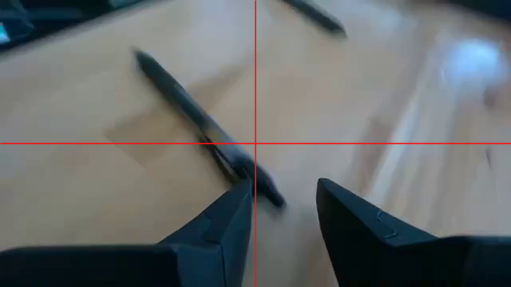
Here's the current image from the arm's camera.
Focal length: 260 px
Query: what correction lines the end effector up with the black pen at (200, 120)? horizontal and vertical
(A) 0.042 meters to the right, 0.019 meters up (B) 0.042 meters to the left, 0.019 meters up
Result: (B) 0.042 meters to the left, 0.019 meters up
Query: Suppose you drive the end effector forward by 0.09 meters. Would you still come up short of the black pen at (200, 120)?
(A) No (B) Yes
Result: (A) No
